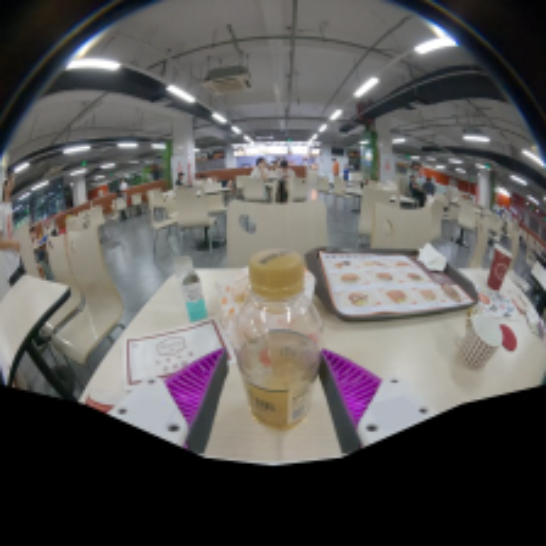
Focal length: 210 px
distance from camera to the point at <247, 91>? (in centimeters) A rough figure will do.

374 cm

distance camera the tray
(in centimeters) A rough figure will do.

40 cm

